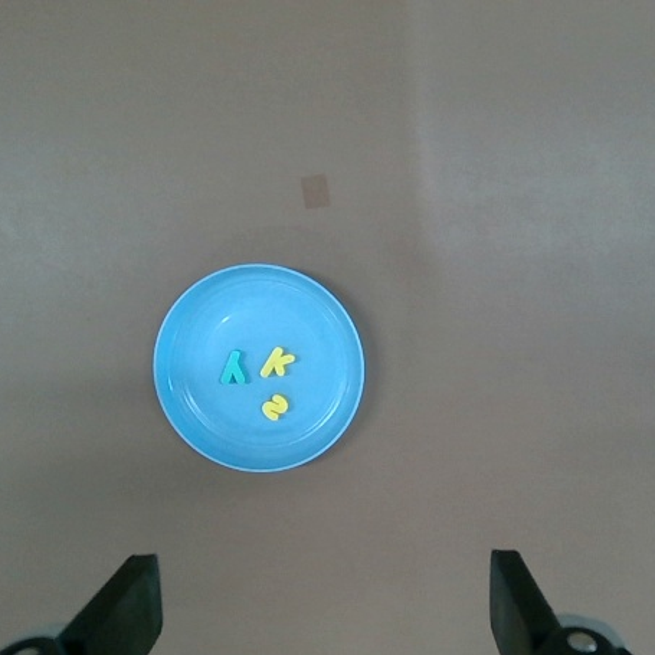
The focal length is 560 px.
### How far left or right of the fingertips is the blue plate at (258, 423)?
9.3 cm left

### In the approach direction, what's the distance between the fingertips and the blue plate at (258, 423)?
38.0 cm

